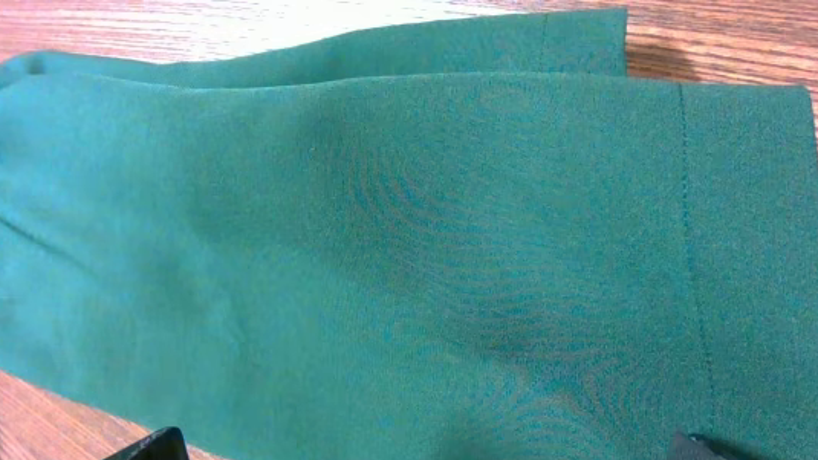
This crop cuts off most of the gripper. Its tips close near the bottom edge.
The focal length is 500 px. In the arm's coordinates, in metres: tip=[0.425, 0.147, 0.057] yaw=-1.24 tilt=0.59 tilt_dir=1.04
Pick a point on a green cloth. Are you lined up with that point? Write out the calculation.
Green cloth: at (434, 280)
Going straight down, the gripper lands at: (509, 399)
Gap right in the image ≈ -0.023 m
Gap up in the image ≈ 0.033 m
Image right, in the arm's axes = (cos(yaw), sin(yaw)) = (cos(-1.24), sin(-1.24)) = (0.325, -0.946)
Image up, in the arm's axes = (-sin(yaw), cos(yaw)) = (0.946, 0.325)
Move = gap right × image right + gap up × image up = -0.023 × (0.325, -0.946) + 0.033 × (0.946, 0.325) = (0.024, 0.032) m
Goal = tip + move = (0.425, 0.147) + (0.024, 0.032) = (0.449, 0.179) m
Distance to move = √(0.024² + 0.032²) = 0.040 m
Lined up (within 0.02 m)? 0.040 ≥ 0.02, so no
